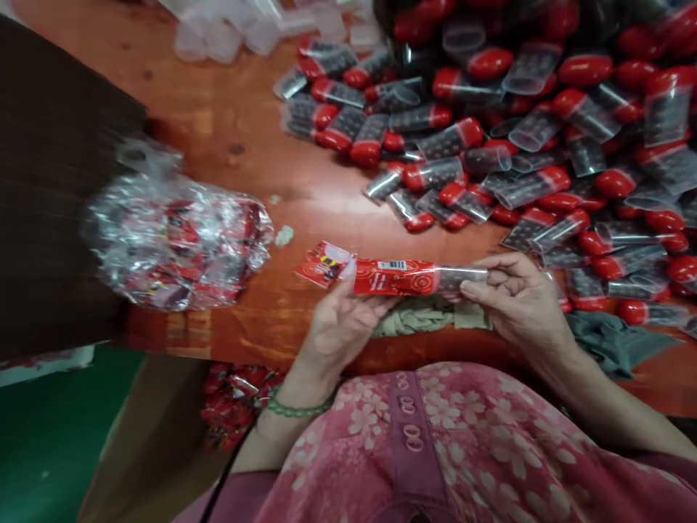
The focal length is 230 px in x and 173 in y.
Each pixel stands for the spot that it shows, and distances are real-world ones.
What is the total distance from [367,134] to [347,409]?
15.63 inches

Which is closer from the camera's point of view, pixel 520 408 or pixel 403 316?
pixel 520 408

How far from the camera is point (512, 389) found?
0.652ft

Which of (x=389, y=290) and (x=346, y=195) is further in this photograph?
(x=346, y=195)

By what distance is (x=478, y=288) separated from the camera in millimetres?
185

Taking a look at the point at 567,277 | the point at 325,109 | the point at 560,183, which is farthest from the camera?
the point at 325,109

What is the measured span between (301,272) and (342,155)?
0.698 feet

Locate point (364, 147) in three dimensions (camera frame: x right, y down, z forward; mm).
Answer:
(19, -175, 275)

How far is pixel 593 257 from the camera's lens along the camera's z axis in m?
0.235

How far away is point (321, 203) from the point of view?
1.075ft

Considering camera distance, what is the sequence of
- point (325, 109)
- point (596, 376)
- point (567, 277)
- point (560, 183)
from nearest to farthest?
point (596, 376) < point (560, 183) < point (567, 277) < point (325, 109)

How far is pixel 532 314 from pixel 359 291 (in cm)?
14.1

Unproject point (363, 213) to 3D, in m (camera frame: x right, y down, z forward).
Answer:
(0.021, -0.085, 0.316)

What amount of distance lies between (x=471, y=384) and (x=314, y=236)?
0.935 feet

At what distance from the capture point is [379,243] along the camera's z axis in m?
0.310

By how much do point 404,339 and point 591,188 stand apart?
313 mm

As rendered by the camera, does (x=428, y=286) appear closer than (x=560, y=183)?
Yes

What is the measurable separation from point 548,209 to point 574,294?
0.145 m

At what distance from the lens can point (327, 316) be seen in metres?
0.219

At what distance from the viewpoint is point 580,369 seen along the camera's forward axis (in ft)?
0.550

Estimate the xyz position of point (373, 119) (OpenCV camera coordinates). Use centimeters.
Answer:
(3.1, -22.5, 28.2)

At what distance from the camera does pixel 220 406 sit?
64.7 centimetres

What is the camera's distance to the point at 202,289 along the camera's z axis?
348 millimetres
